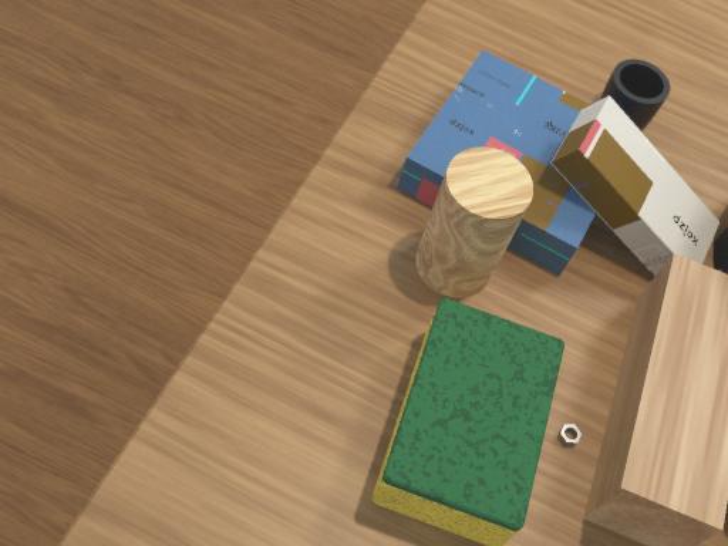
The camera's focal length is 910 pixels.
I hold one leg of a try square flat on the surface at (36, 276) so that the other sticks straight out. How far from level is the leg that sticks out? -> 90 deg
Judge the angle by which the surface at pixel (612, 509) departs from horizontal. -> 90 deg
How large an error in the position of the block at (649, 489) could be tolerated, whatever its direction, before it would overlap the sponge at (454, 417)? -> 3.5 centimetres
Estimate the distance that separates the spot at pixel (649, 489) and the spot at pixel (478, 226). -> 14.2 centimetres
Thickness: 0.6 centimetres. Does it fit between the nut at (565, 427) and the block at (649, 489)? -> yes
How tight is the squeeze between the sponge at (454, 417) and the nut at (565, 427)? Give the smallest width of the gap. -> 1.4 centimetres
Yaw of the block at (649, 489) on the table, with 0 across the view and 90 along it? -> 69 deg
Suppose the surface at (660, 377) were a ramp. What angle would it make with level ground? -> 0 deg
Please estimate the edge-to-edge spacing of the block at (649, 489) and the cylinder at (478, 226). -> 8.1 centimetres
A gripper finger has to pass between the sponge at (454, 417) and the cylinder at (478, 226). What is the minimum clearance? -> 2.4 centimetres
